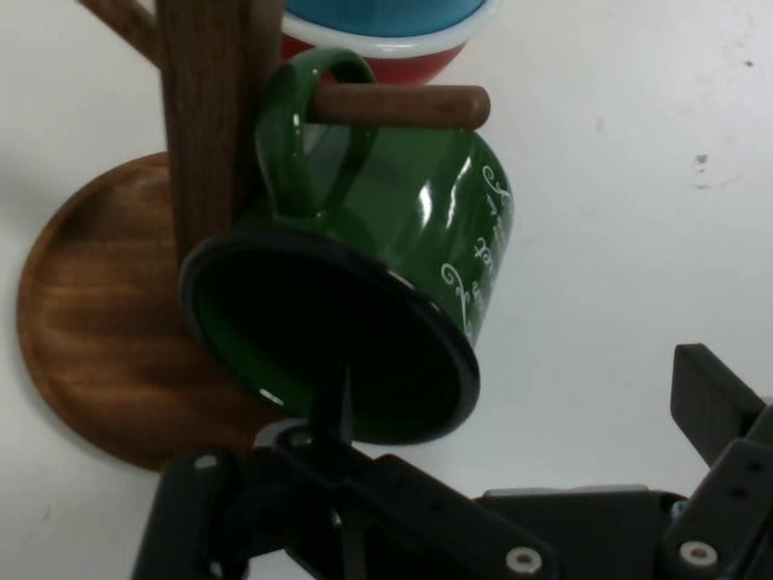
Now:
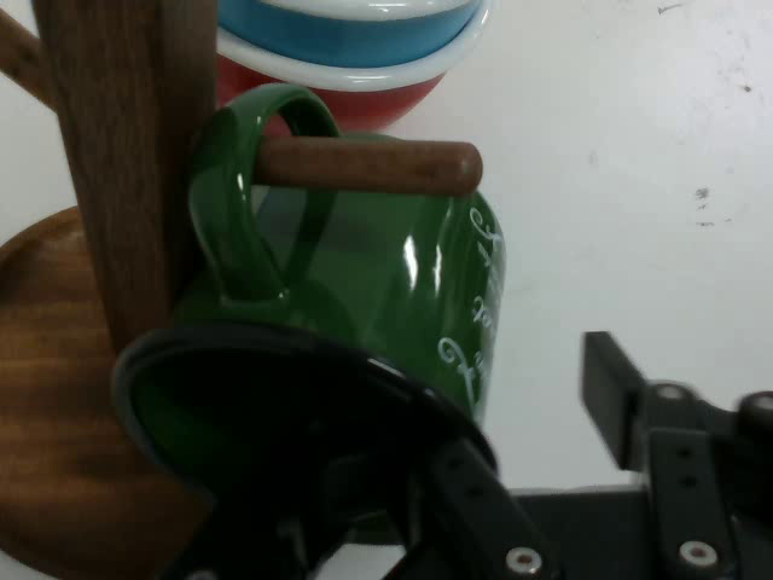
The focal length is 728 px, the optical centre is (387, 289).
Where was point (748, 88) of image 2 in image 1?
[749, 63]
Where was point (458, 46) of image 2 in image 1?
[478, 18]
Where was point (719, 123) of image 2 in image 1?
[720, 96]
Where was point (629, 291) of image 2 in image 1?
[630, 246]
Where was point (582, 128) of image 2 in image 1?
[592, 98]
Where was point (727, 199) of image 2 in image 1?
[724, 166]
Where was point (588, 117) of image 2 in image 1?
[598, 88]
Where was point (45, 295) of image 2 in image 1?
[115, 233]
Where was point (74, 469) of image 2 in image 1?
[144, 378]
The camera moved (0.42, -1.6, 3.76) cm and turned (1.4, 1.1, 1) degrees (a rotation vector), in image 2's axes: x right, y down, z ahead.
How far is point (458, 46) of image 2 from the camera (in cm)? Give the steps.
In image 1: (478, 18)
Lens distortion: small
With the camera's turn undone = (478, 18) rotated by (-1.4, -1.1, -1) degrees = (459, 37)
Parallax in y = 37 - 46 = -9 px, too small to triangulate
Estimated depth ≈ 28.2 cm
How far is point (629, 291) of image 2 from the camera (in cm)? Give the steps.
In image 1: (630, 246)
Lens distortion: small
With the camera's turn undone = (630, 246) rotated by (-1.4, -1.1, -1) degrees = (614, 260)
Parallax in y = 260 - 291 = -31 px
Pixels from centre = 260 - 289 = -29 px
Depth = (focal length × move down - pixels from centre × move ahead) / parallax = (728 × (-1.6) - (-29) × 3.76) / (-31) = (-1164.8 - (-109.04)) / (-31) = -1055.76 / (-31) = 34.1 cm
